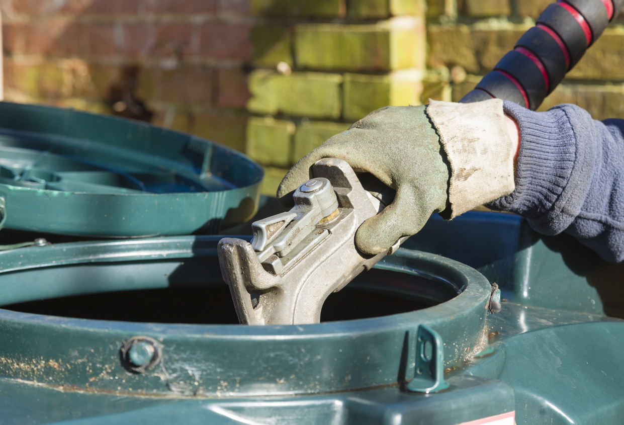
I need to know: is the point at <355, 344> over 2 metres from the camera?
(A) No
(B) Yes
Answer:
(A) No
